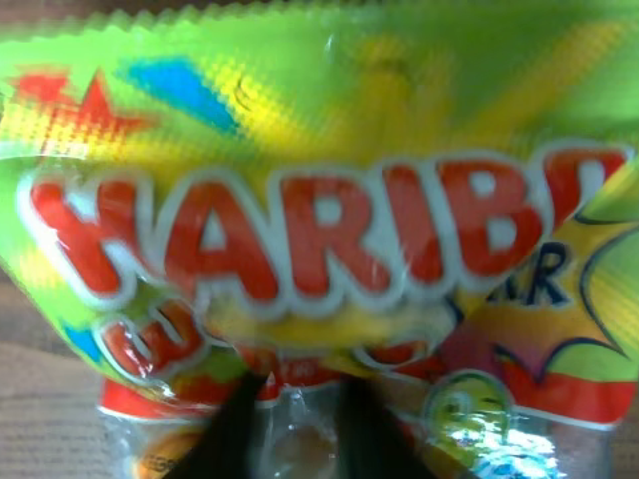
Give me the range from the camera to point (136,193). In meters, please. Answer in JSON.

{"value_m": 0.074}

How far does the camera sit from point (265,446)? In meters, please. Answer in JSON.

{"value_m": 0.083}

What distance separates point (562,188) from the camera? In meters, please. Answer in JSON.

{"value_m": 0.077}

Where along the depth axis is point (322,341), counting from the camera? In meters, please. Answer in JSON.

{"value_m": 0.076}

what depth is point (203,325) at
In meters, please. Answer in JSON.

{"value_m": 0.078}

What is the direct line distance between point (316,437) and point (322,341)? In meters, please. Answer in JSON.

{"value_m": 0.022}

